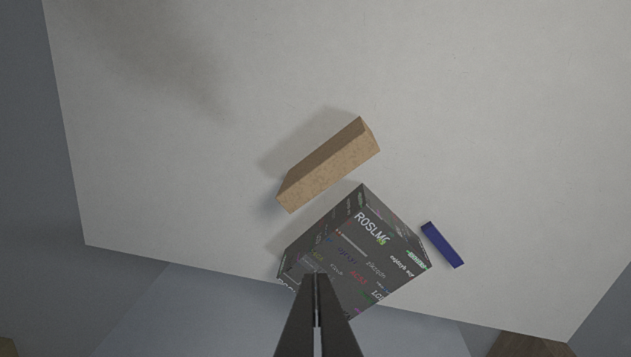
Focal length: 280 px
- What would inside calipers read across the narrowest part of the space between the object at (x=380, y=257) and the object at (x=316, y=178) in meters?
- ~0.051 m
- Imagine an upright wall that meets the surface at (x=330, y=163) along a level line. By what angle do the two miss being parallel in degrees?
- ~89°
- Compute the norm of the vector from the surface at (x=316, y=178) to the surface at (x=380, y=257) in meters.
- ~0.143 m
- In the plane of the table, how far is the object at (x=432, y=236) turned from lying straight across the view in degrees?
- ~49°
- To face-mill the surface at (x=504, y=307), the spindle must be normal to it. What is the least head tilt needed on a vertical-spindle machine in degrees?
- ~0°
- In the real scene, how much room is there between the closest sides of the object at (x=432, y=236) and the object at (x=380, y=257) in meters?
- ~0.011 m
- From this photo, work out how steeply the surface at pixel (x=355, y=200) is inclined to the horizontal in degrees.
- ~90°
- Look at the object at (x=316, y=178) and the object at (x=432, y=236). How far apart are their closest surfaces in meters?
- ~0.159 m
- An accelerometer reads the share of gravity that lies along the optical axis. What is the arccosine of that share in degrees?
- ~23°
